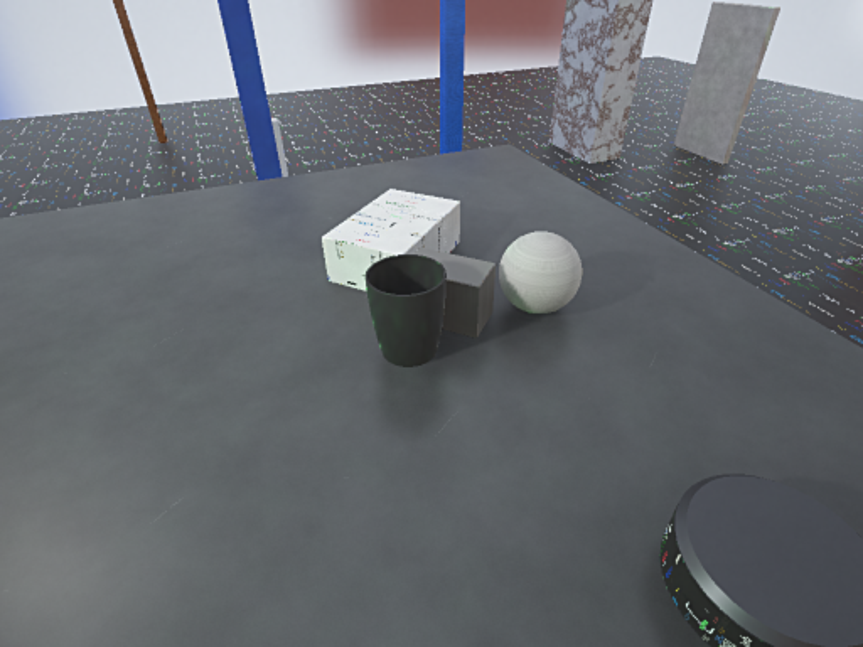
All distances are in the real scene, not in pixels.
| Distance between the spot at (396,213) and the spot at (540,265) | 16.4 centimetres |
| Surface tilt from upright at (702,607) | 0 deg |
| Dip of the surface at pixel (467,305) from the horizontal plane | 90 deg |
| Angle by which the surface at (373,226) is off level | 0 deg |
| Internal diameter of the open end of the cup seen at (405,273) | 5.3 centimetres |
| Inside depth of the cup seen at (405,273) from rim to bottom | 6.3 centimetres |
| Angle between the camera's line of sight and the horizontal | 37 deg |
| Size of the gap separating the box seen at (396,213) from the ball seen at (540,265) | 7.2 centimetres |
